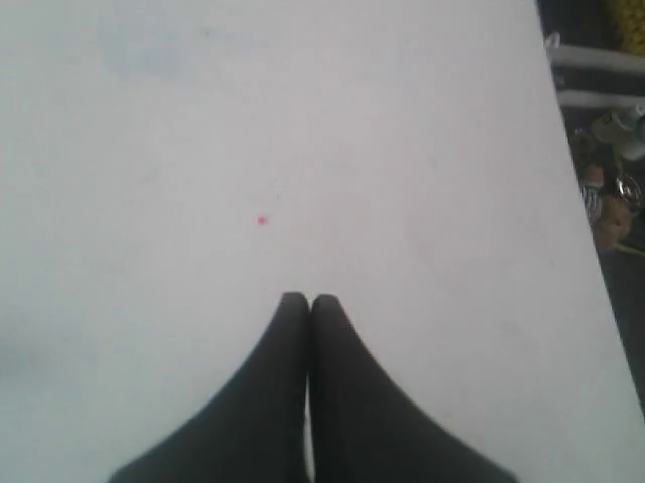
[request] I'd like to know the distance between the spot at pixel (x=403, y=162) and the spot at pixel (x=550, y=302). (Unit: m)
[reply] About 0.141 meters apart.
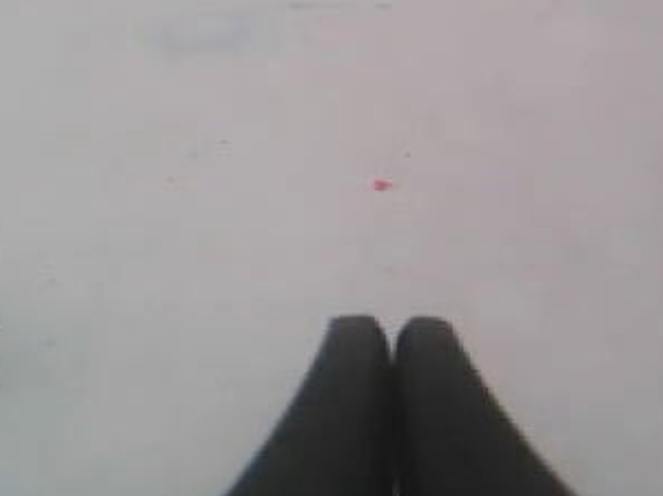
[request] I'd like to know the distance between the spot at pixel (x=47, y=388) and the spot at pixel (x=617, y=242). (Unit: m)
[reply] About 0.193 meters apart.
